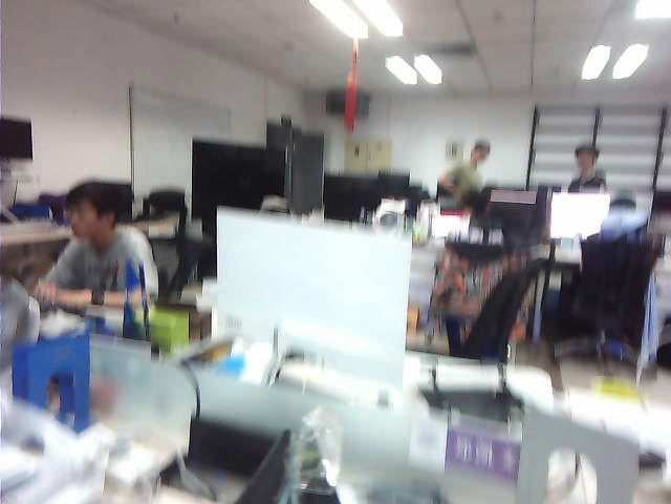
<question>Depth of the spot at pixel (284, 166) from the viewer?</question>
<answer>5035 mm</answer>
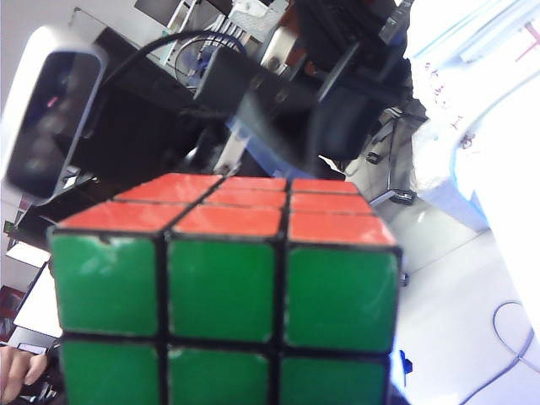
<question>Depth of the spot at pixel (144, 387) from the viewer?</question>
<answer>72 mm</answer>
